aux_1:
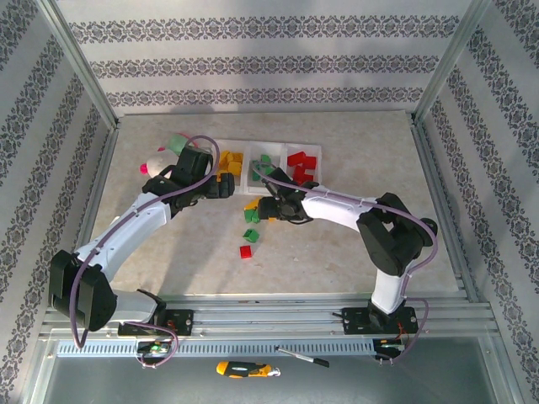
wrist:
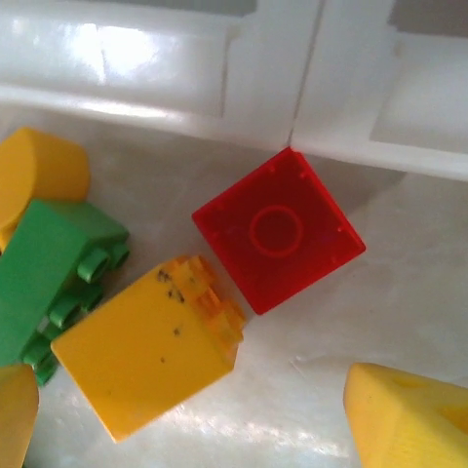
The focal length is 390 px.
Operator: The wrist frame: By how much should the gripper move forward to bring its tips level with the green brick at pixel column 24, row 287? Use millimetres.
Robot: 18 millimetres
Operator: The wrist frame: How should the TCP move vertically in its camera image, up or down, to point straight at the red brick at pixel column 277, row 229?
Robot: Up
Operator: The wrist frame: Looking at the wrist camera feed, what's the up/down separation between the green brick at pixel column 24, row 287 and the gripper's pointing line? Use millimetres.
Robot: Up by 16 millimetres
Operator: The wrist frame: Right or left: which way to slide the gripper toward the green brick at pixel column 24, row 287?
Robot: Left
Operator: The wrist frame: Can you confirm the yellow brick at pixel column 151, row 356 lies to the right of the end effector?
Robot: No
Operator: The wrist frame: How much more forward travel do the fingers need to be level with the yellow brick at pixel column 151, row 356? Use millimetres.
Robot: 5 millimetres
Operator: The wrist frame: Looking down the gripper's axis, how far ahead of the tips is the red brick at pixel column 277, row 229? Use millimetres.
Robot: 21 millimetres
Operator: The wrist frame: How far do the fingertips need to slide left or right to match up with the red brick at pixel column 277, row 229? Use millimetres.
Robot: Right by 22 millimetres
